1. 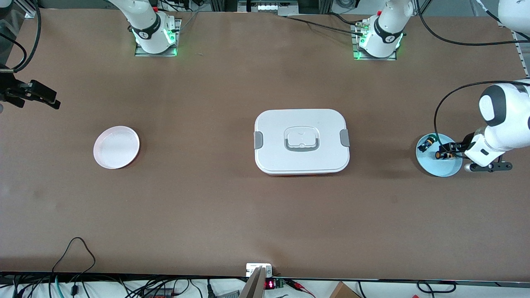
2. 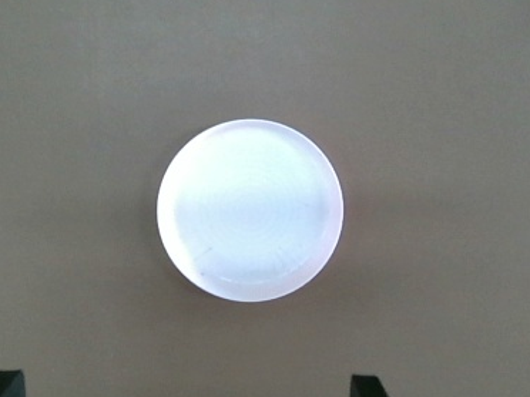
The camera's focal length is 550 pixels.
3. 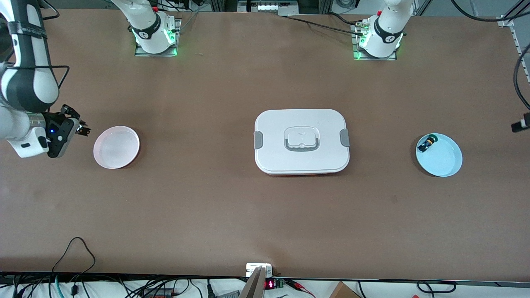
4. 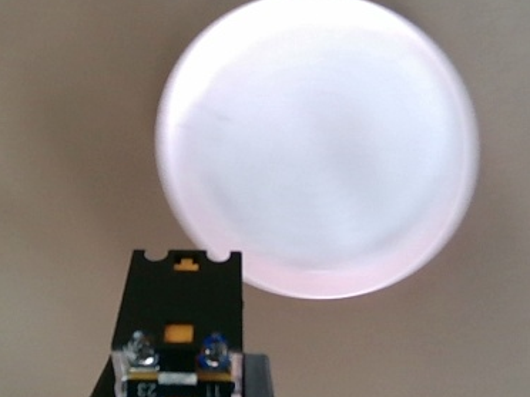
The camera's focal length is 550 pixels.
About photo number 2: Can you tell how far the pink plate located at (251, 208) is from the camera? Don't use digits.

Five hundred fifty-nine millimetres

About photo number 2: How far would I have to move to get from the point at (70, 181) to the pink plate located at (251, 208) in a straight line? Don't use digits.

One hundred eighty-six millimetres

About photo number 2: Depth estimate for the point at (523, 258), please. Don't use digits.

Five hundred eighty-nine millimetres

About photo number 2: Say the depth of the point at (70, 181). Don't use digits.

Five hundred forty-eight millimetres

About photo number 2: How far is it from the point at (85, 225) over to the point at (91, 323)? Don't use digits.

One hundred six millimetres

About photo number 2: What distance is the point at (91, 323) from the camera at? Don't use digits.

Five hundred seventy-two millimetres

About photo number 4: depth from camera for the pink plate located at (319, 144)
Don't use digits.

Three hundred thirty-one millimetres

